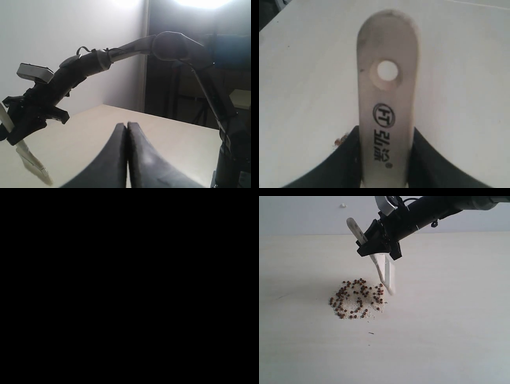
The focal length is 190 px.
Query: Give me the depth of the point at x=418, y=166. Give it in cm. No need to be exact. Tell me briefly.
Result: 8 centimeters.
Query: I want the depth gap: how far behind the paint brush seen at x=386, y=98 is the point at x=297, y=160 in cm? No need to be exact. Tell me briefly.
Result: Estimated 21 centimeters.
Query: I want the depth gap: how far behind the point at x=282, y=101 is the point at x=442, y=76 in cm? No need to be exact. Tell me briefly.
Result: Looks like 7 centimeters.
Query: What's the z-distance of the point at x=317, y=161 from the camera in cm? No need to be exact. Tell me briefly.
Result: It's roughly 29 centimeters from the lens.
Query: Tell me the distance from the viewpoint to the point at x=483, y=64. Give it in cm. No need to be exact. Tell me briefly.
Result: It's about 46 centimeters away.
